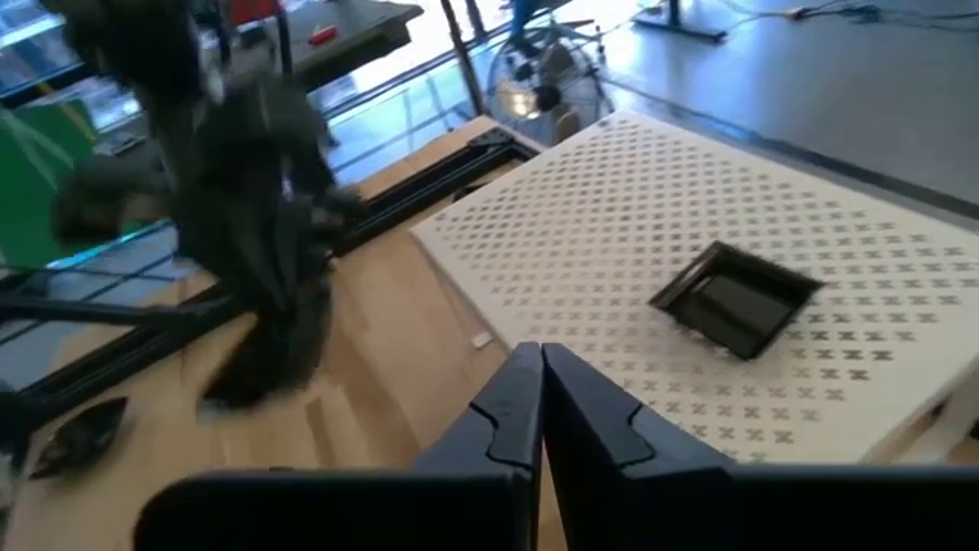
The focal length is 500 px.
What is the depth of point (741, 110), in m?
2.236
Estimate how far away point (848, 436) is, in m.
0.204
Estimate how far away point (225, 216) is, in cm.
28.7
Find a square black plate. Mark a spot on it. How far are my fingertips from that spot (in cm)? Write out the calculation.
Where the fingertips would meet: at (546, 359), depth ~ 10.9 cm
Square black plate: at (736, 297), depth ~ 26.5 cm
Ahead = object depth - fingertip depth = 26.5 - 10.9 = 15.6 cm
Right of the fingertips ~ 11.7 cm
Down from the fingertips ~ -0.6 cm
Straight-line distance = sqrt(ahead**2 + right**2 + down**2) = sqrt(15.6**2 + 11.7**2 + (-0.6)**2) = 19.5 cm
